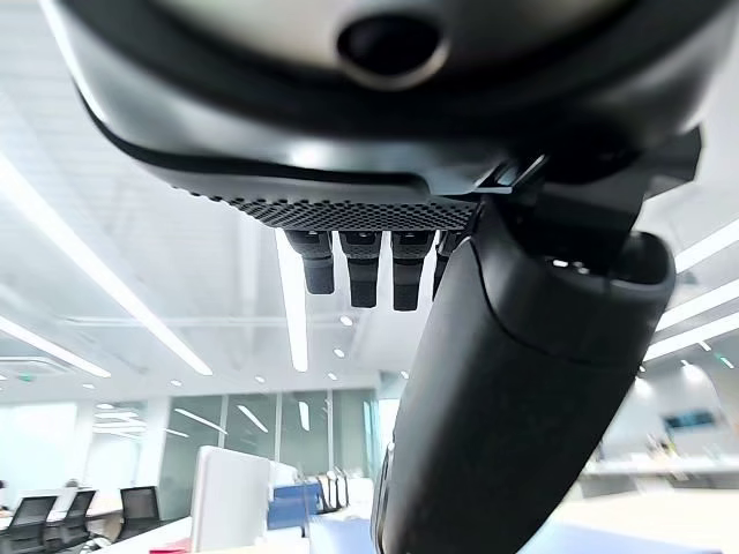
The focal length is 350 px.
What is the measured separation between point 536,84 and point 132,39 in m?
0.051

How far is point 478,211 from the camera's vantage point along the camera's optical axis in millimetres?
66

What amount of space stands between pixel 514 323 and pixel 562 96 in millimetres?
34

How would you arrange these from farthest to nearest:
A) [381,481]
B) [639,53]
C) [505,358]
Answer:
[381,481], [505,358], [639,53]

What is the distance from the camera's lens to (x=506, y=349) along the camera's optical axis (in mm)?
63

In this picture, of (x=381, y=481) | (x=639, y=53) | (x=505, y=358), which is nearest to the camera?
(x=639, y=53)

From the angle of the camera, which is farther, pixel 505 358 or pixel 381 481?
pixel 381 481

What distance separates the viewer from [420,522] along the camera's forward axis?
7.6 cm

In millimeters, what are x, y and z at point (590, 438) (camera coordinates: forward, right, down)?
(62, 36, 26)

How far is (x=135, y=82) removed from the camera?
0.156ft

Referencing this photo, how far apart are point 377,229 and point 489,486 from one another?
0.218ft

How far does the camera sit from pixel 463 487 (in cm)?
7.1

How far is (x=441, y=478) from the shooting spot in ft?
0.238

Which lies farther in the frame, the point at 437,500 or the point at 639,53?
the point at 437,500

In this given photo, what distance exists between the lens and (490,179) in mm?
63

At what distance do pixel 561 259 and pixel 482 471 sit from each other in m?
0.043

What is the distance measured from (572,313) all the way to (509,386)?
1.7 cm

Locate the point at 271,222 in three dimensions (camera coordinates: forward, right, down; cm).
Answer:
(9.3, -3.0, -1.8)

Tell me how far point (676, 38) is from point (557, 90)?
0.044 feet

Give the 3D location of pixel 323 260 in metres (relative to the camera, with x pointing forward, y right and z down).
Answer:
(0.145, -0.025, -0.012)

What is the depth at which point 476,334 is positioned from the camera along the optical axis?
66 millimetres

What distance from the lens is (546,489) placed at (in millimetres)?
65
